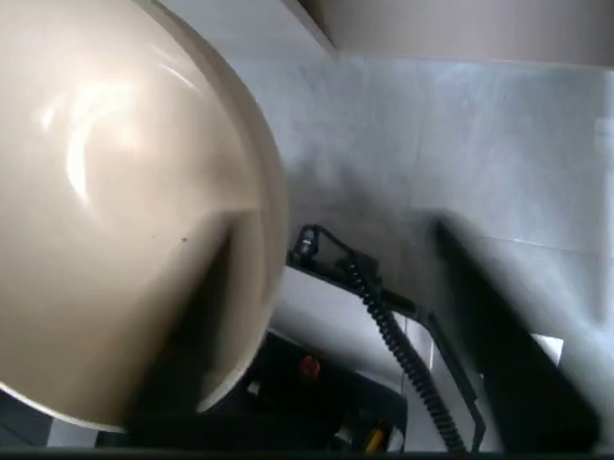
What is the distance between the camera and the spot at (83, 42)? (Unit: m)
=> 0.127
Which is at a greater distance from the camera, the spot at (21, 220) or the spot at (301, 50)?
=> spot at (301, 50)
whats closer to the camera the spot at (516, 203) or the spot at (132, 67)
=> spot at (132, 67)
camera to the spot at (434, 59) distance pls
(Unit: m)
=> 0.553
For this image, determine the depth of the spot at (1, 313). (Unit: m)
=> 0.144
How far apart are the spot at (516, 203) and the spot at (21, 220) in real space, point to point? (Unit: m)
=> 0.666
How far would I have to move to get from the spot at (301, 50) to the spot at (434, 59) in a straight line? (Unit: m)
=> 0.178
